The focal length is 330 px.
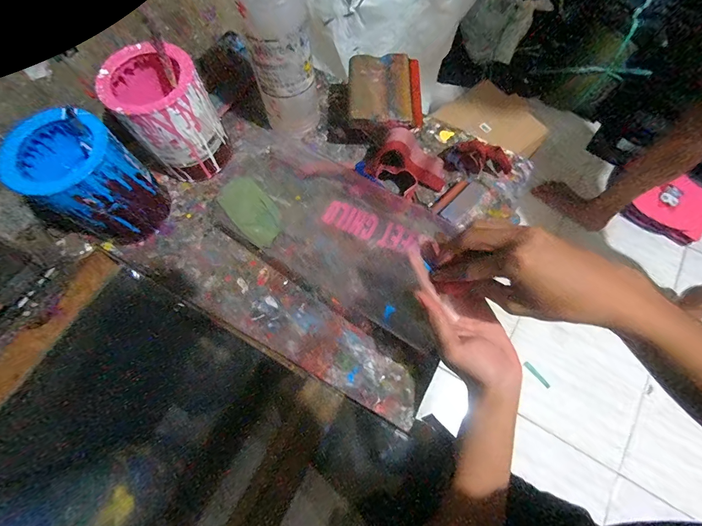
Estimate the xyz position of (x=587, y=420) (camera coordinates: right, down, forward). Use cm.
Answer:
(68.5, 45.7, 95.5)

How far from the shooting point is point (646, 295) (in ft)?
0.846

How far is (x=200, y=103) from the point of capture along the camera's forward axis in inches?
16.15

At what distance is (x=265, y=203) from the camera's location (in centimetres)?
47.5

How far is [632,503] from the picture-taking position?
88.4cm

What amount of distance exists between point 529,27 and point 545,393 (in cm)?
124.9

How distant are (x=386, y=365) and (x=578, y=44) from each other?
4.736 ft

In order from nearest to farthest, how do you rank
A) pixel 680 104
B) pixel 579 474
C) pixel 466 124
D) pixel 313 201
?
pixel 313 201 → pixel 579 474 → pixel 680 104 → pixel 466 124

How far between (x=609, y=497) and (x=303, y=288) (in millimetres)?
1089

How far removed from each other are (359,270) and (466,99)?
51.49 inches

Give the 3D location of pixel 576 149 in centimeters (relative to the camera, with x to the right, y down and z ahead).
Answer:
(89.4, -44.8, 130.9)

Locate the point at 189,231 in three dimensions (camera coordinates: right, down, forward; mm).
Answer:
(-229, -44, 469)

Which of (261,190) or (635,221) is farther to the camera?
(635,221)

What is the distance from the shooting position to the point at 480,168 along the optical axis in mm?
477

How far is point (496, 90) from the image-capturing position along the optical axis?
137.4 centimetres

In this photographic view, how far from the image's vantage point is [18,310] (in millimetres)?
433

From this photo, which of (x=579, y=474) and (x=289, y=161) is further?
(x=579, y=474)

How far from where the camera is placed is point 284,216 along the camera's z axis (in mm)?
468

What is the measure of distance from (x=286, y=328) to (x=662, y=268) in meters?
1.400

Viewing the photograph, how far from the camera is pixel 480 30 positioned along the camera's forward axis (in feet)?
4.064

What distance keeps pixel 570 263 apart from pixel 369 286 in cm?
23.2

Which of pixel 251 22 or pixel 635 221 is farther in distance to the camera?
pixel 635 221

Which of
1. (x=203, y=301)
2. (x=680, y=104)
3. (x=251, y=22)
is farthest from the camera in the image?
(x=680, y=104)
